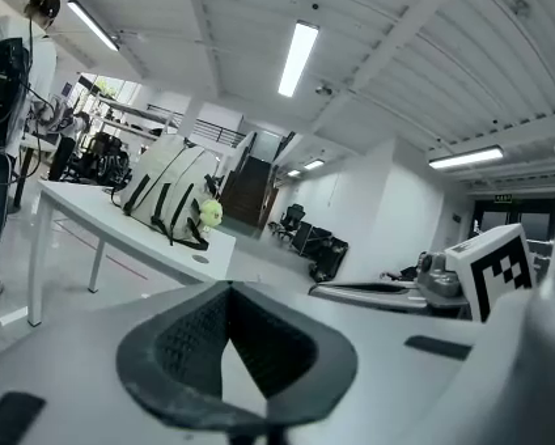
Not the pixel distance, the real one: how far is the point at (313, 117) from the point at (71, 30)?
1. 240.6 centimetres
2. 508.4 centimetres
2.
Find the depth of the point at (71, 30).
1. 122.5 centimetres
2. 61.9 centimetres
1.
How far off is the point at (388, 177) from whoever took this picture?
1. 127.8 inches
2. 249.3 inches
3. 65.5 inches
1.
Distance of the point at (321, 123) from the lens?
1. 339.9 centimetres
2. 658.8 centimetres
1.
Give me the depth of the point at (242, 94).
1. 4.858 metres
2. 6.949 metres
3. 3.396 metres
3.
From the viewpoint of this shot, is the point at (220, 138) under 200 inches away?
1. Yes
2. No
1.
